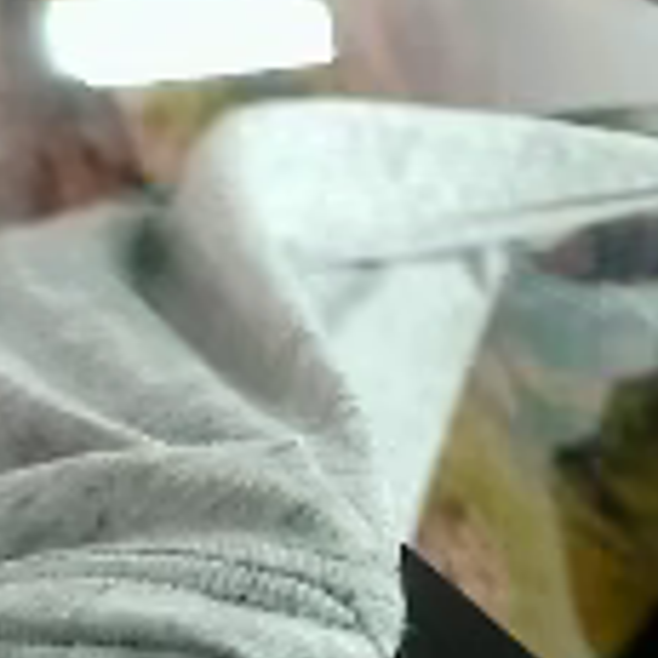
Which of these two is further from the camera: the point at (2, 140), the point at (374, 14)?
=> The point at (374, 14)
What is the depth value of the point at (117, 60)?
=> ~44.8 centimetres
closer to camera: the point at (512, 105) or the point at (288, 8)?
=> The point at (288, 8)
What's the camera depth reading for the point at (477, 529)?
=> ~68.1 centimetres
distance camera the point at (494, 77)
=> ~68.6 centimetres
